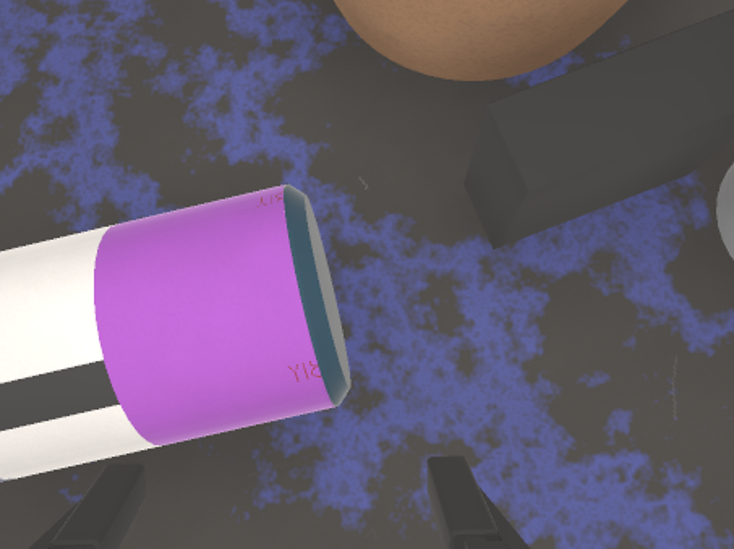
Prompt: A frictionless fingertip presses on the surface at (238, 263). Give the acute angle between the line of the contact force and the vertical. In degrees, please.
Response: 9

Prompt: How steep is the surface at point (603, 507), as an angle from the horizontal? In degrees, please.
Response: 0

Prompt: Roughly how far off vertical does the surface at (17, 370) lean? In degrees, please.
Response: 75

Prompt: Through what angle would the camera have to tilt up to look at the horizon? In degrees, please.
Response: 78

